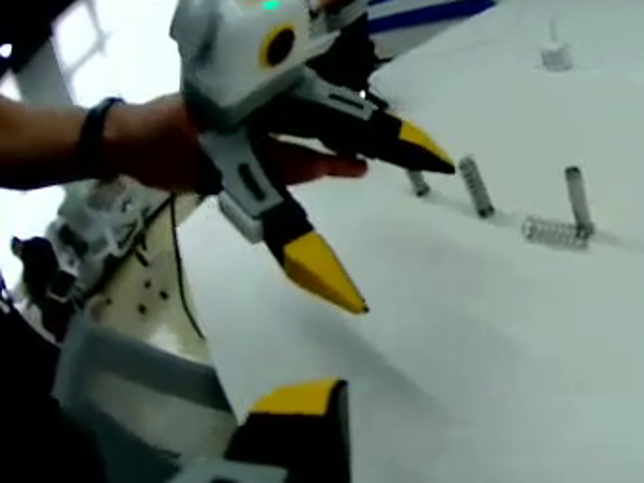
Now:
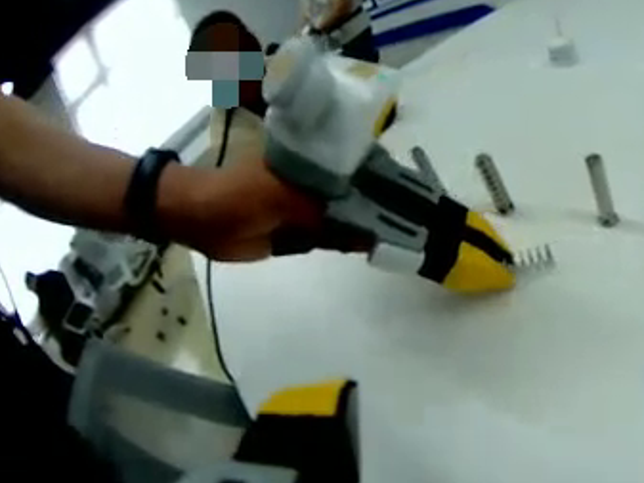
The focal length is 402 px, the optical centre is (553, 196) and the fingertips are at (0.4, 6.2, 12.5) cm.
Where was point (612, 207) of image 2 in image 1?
[589, 218]
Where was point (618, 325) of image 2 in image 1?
[596, 333]
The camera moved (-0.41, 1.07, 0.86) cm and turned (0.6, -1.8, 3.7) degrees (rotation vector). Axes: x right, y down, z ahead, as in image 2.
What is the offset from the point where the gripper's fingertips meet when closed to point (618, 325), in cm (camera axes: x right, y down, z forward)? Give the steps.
Match in image 1: (596, 333)
Lens distortion: too large to triangulate
Estimated depth ≈ 22.9 cm
Right of the camera ≈ 3.9 cm
Down from the camera ≈ 7.7 cm
Offset = (right, down, depth) − fingertips = (3.9, 7.7, 22.9) − (0.4, 6.2, 12.5) = (3.5, 1.5, 10.4) cm
Between the fingers? no
